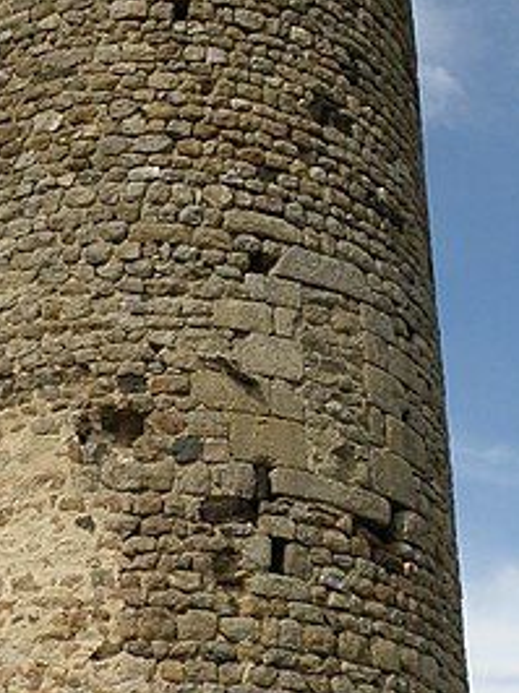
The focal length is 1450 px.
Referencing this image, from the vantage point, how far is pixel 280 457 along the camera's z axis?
7.76 m

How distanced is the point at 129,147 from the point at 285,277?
46.3 inches

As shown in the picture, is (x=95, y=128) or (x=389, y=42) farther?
(x=389, y=42)

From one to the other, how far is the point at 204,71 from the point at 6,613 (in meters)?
3.44

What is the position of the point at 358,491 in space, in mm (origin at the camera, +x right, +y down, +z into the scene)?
(540, 793, 7981)

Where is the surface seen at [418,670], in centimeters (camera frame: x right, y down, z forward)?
(85, 174, 781)

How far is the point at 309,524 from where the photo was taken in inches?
302

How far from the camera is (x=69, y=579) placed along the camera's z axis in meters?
7.24

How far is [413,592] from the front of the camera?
805 cm

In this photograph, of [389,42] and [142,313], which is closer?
[142,313]

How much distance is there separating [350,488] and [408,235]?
83.4 inches

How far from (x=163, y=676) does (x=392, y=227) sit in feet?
11.4

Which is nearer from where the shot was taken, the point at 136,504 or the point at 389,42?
the point at 136,504

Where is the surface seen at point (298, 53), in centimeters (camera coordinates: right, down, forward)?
(23, -180, 911)

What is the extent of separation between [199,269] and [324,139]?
1401mm

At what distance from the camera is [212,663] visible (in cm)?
704

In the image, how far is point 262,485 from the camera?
25.0 ft

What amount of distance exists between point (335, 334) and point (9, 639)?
256 cm

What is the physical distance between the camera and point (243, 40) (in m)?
8.91

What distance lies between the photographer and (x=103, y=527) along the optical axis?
7.35 meters

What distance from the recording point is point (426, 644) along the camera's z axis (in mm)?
7984
